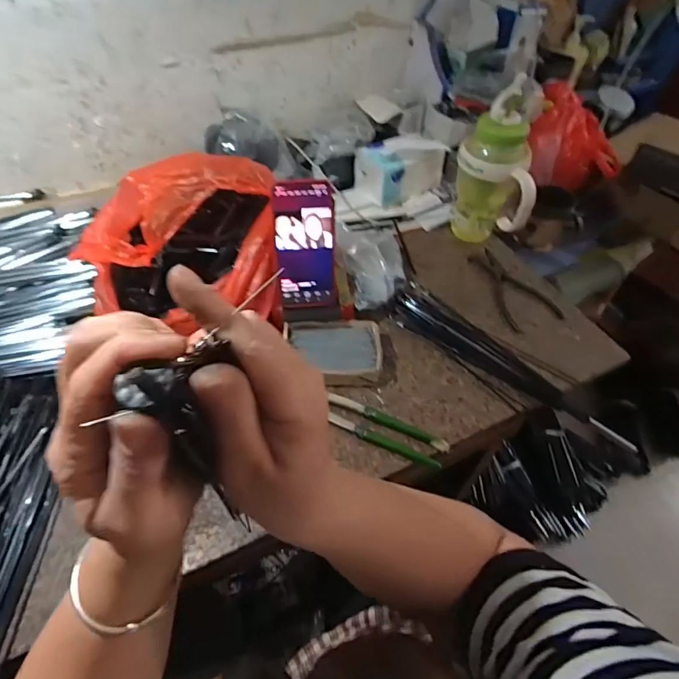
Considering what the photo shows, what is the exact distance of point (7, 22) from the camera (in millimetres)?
549

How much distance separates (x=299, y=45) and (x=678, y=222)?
0.834 meters

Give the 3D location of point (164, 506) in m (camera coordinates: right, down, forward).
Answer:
(-0.072, 0.067, 0.181)

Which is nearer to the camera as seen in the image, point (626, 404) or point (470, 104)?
point (470, 104)

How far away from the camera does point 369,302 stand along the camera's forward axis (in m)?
0.632

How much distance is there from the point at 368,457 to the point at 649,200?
858 millimetres

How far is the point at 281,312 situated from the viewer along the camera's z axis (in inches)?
23.38

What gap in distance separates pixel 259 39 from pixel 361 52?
216mm

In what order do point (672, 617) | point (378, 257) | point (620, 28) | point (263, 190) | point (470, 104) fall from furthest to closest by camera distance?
point (672, 617) > point (620, 28) > point (470, 104) > point (378, 257) > point (263, 190)

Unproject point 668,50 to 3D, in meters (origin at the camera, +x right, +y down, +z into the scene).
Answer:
(0.860, -0.757, 1.087)

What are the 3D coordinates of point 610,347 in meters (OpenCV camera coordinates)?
(0.401, 0.009, 0.649)

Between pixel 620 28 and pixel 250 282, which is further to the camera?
pixel 620 28

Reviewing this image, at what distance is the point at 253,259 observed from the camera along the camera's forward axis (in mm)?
567

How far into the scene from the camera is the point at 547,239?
83.0 cm

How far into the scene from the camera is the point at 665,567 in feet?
4.782

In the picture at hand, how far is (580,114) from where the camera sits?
0.838 m

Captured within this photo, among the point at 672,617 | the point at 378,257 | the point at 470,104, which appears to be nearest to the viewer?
the point at 378,257

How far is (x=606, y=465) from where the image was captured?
1.261 m

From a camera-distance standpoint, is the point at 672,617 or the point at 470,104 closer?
the point at 470,104

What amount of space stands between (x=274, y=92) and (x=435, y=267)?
1.452 feet

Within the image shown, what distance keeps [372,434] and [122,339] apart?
0.419 metres

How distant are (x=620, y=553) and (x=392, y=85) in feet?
5.035

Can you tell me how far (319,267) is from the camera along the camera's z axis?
575mm
